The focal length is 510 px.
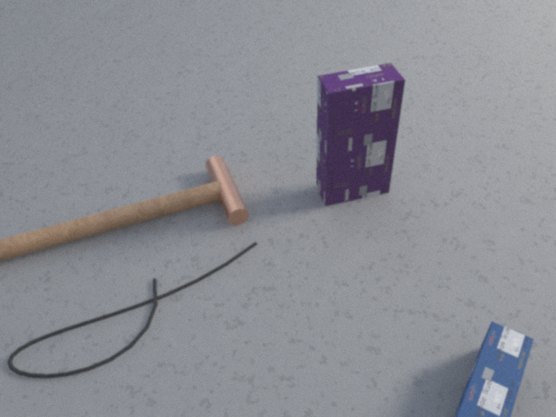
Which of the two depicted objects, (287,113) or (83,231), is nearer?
(83,231)

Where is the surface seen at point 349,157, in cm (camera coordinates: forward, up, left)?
(59.0, 5.9, -8.3)

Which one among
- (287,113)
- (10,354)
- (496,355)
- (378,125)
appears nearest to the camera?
(496,355)

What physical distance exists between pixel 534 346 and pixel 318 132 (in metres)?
0.316

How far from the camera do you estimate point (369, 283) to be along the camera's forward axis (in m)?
0.549

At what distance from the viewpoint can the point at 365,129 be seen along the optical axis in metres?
0.568

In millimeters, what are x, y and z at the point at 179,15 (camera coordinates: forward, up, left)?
(1067, 406, 207)

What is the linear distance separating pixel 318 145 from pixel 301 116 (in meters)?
0.186

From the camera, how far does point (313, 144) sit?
728 millimetres

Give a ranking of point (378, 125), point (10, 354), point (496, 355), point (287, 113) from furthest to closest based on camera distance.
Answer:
point (287, 113) > point (378, 125) > point (10, 354) > point (496, 355)

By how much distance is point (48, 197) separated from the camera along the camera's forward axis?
2.208 feet

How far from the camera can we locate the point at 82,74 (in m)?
0.906

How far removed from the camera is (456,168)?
676mm

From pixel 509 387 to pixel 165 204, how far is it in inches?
16.32

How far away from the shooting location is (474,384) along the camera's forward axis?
1.360 ft

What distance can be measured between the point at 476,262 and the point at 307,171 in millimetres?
245

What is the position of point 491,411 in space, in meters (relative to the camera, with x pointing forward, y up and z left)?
(0.398, -0.159, -0.167)

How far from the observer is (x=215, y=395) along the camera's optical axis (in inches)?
18.36

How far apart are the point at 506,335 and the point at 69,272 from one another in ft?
1.507

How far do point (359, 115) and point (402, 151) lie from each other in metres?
0.180

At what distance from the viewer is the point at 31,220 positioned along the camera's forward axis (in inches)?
25.34

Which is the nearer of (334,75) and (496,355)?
(496,355)
